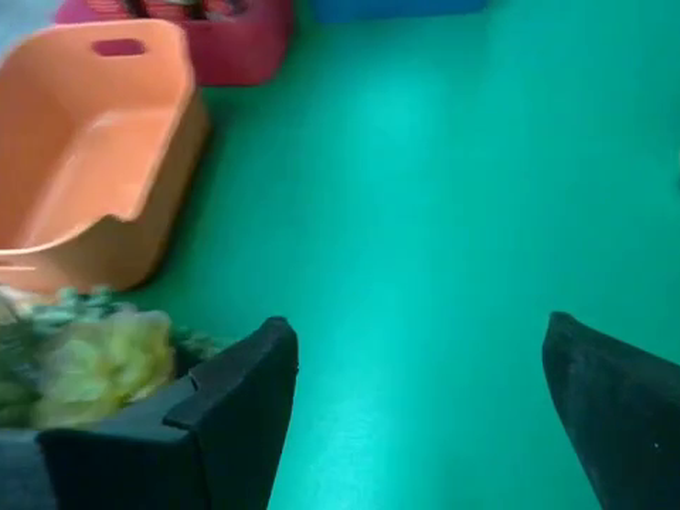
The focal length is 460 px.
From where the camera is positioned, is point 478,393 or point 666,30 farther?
point 666,30

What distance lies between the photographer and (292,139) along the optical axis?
38.1cm

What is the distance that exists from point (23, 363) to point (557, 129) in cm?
35.7

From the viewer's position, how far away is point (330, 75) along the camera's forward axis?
0.41 meters

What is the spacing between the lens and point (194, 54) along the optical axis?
1.316 feet

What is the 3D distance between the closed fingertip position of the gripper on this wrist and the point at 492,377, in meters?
0.17

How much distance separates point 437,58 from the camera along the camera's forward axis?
0.40 m

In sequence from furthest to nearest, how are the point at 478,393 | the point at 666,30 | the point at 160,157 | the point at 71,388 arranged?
the point at 666,30 → the point at 160,157 → the point at 478,393 → the point at 71,388

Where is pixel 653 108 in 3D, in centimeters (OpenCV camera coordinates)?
(23.5, -11.0, 32.4)

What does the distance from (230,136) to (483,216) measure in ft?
0.73

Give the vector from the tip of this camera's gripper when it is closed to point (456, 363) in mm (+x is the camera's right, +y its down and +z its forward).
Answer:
(49, 42, 152)

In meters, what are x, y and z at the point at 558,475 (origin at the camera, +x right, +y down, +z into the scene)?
(0.111, 0.111, 0.220)

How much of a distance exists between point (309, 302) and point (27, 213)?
0.814ft

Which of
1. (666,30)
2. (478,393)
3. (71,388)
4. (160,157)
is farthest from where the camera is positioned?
(666,30)

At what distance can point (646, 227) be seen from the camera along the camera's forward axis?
0.912 feet

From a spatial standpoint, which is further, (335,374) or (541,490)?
(335,374)

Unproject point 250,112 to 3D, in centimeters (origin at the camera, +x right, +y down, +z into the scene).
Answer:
(-7.7, -12.4, 40.8)

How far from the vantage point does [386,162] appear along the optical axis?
349mm

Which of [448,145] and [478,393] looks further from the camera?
[448,145]

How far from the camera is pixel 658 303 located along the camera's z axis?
0.827 feet

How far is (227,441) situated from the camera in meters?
0.07

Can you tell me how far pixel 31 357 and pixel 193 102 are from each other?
0.736ft

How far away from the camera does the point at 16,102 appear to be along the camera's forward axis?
0.37 metres

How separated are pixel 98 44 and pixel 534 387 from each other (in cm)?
40.7

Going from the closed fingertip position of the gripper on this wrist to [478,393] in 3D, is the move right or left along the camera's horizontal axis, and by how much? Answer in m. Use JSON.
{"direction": "right", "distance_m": 0.058}

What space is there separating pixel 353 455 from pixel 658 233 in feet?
0.76

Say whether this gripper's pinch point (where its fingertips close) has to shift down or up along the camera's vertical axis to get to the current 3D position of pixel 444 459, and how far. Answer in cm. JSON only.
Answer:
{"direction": "down", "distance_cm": 8.7}
